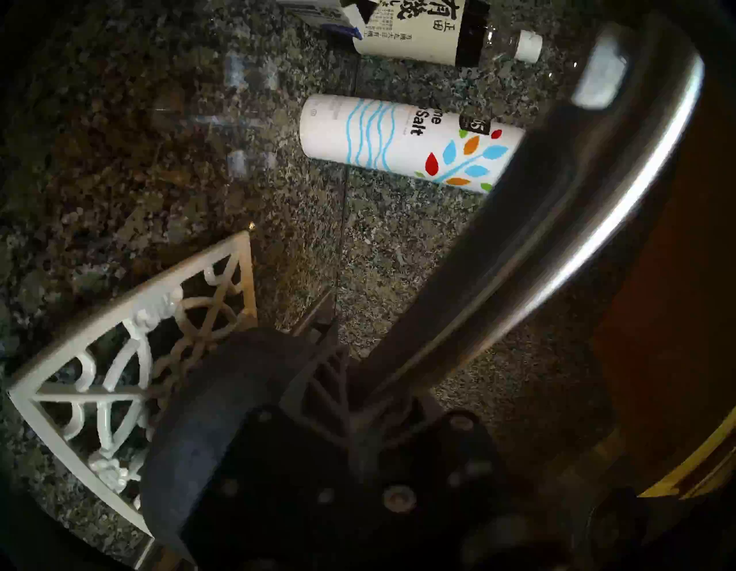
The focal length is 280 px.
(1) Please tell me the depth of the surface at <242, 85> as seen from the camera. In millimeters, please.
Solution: 168 millimeters.
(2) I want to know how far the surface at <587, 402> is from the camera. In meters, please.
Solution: 0.505 meters.
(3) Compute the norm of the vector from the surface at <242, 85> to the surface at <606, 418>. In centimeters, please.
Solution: 77.9 centimeters.
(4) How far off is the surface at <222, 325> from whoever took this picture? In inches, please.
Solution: 7.9 inches.
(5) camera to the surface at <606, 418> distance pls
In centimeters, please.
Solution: 48.7 centimeters.
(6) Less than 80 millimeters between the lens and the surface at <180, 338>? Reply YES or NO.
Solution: NO.
